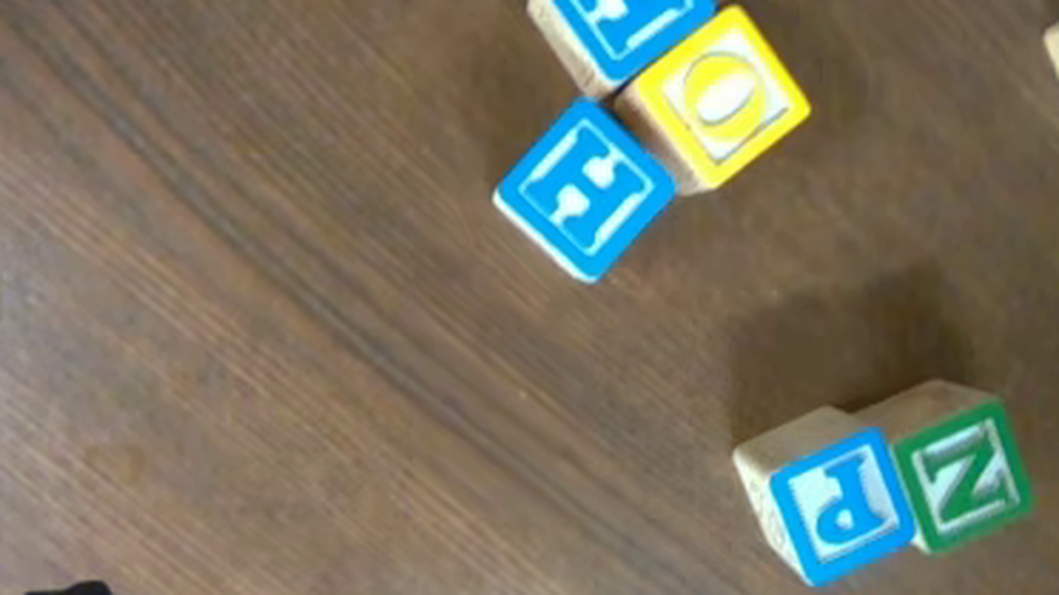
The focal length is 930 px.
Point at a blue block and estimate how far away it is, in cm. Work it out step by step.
Pixel: (838, 491)
Opposite edges: (819, 453), (869, 562)
Size in the image = sqrt((869 - 819)**2 + (562 - 453)**2) = 120 px
Physical size ~ 2.9 cm
Depth = focal length * physical size / size in the image = 930 * 2.9 / 120 = 22.5 cm
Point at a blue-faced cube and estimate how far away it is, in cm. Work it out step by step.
Pixel: (585, 192)
Opposite edges: (537, 244), (634, 140)
Size in the image = sqrt((634 - 537)**2 + (244 - 140)**2) = 142 px
Physical size ~ 3.2 cm
Depth = focal length * physical size / size in the image = 930 * 3.2 / 142 = 21.0 cm
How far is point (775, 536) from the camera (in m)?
0.232
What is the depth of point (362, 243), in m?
0.229
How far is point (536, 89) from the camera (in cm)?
23.2
